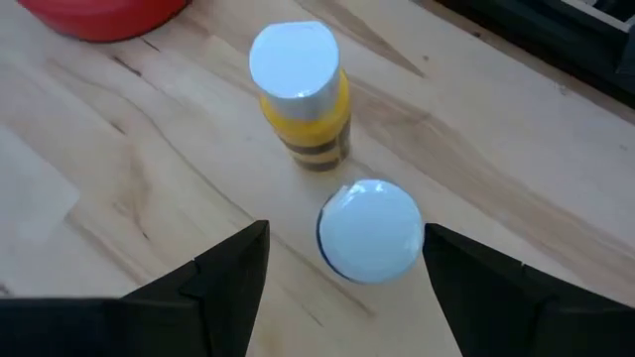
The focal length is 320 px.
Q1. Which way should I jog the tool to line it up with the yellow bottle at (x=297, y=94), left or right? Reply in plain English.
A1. left

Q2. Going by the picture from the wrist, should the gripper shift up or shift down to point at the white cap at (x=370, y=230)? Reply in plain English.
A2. Go up.

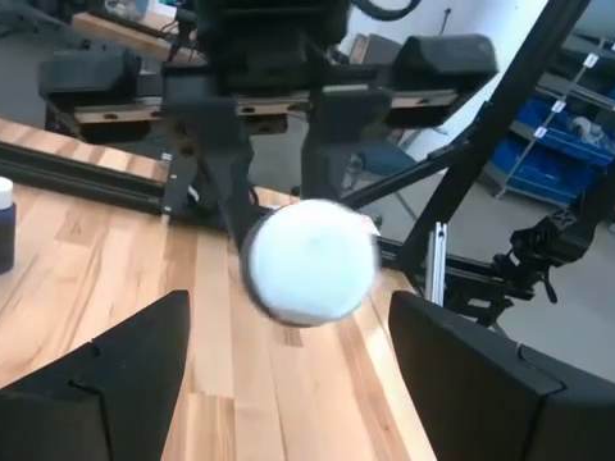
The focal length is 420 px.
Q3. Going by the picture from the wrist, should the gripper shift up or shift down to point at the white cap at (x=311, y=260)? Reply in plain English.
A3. Go up.

